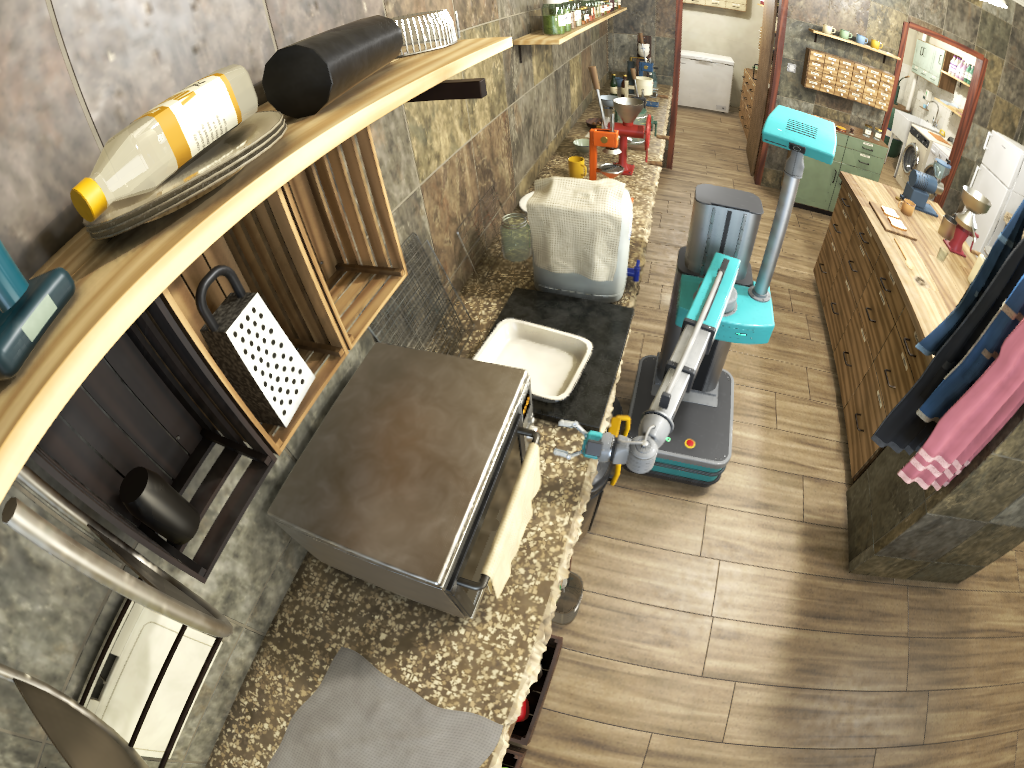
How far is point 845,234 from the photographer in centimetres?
231.0

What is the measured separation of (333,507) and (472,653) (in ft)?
1.40

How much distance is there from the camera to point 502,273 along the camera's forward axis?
1721 millimetres

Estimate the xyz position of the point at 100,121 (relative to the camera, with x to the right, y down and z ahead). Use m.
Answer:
(-0.551, -0.352, 0.382)

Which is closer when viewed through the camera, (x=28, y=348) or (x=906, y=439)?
(x=28, y=348)

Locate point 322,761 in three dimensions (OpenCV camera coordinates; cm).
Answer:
(-40.4, 80.5, 71.3)

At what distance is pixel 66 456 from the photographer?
435 millimetres

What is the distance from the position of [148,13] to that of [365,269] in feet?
2.22

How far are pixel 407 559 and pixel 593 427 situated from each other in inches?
25.05

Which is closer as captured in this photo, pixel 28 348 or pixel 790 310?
pixel 28 348

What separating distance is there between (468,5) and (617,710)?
2.56 metres

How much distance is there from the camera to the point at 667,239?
133.12 inches

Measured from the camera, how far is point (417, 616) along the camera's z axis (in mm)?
940

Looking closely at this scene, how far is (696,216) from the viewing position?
57.68 inches

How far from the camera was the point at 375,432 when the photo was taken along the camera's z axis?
3.022 ft

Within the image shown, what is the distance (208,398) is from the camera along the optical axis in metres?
0.61

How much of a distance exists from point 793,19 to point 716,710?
4.89 m

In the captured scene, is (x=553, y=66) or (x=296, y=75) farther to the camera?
(x=553, y=66)

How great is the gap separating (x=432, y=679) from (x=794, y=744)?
154.6cm

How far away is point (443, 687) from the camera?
832 mm

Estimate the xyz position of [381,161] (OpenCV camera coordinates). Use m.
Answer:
(-0.324, -0.552, 1.043)

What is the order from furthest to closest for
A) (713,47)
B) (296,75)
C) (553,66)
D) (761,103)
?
1. (713,47)
2. (761,103)
3. (553,66)
4. (296,75)

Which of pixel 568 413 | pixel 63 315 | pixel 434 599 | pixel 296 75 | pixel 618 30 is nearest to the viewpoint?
pixel 63 315
